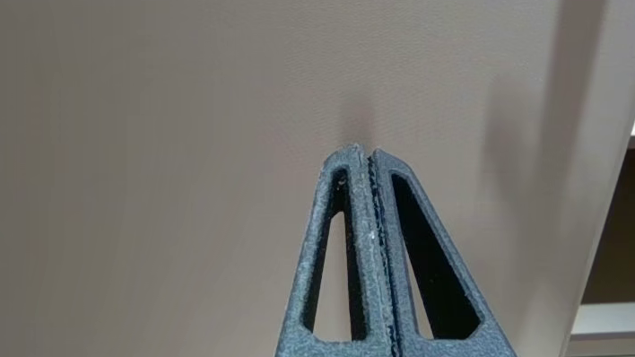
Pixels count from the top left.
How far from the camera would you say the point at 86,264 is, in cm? Depth: 58.3 centimeters.
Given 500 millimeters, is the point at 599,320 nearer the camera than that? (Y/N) N
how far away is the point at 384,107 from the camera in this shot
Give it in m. I'd estimate 0.469 meters.
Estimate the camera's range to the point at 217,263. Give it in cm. I'd say 58.1 centimeters.
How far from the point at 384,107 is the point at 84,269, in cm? It's about 34.7 centimeters.
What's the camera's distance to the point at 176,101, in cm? 46.5 centimeters or so.
